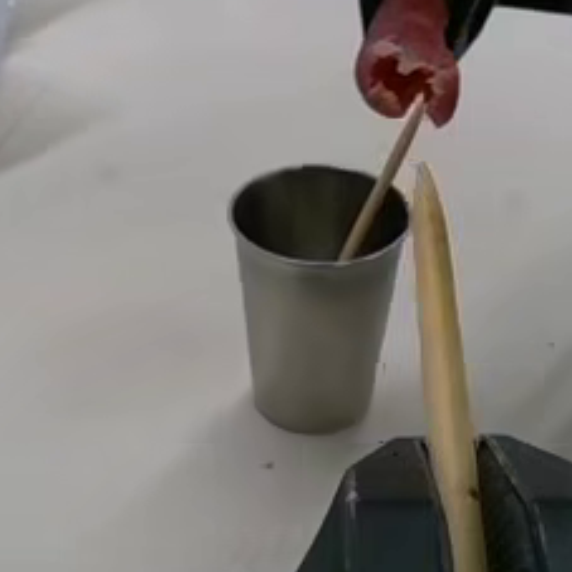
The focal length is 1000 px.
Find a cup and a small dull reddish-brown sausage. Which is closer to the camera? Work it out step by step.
Cup: pixel (313, 308), depth ≈ 32.4 cm
Small dull reddish-brown sausage: pixel (414, 56), depth ≈ 17.8 cm
Compare the depths: 17.8 < 32.4
Closer to the camera: small dull reddish-brown sausage
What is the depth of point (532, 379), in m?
0.40
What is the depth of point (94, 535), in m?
0.33
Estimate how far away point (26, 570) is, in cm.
31.6
